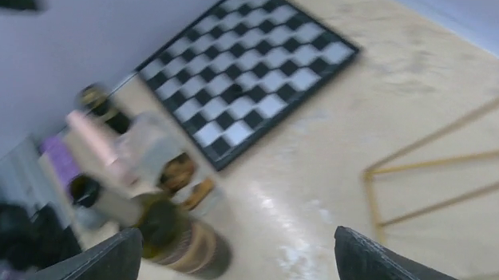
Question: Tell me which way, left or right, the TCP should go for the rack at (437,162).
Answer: Right.

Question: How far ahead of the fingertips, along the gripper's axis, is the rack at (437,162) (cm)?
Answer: The rack at (437,162): 27.8 centimeters.

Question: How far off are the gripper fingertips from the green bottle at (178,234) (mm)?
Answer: It measures 218 millimeters.

